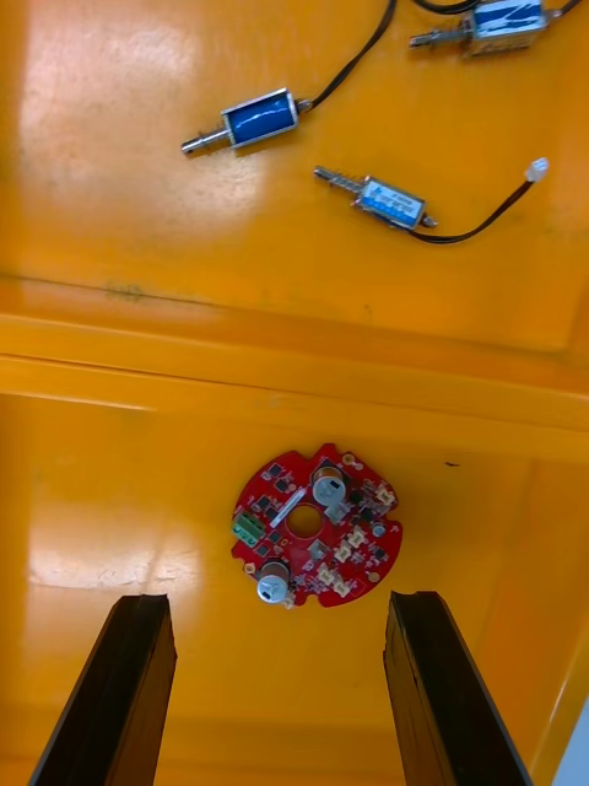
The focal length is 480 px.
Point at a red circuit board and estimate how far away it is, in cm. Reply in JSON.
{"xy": [368, 504], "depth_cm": 25.8}
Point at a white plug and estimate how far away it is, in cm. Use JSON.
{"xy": [536, 170], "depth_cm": 22.4}
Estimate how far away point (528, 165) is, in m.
0.225
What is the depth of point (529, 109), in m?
0.219
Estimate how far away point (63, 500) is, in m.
0.263
